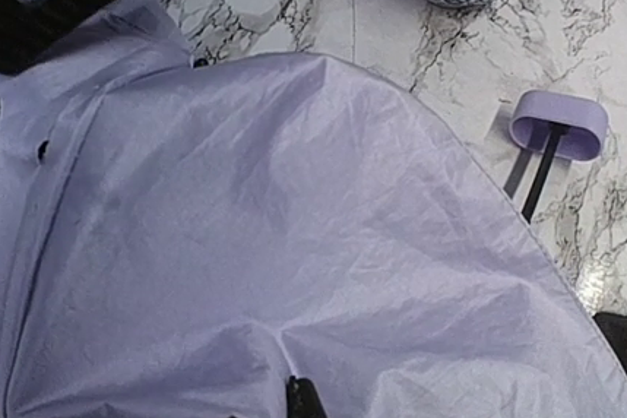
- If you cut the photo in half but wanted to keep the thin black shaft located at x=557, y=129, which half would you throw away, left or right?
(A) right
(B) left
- B
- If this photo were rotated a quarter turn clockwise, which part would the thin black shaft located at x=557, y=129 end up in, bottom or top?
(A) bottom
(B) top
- A
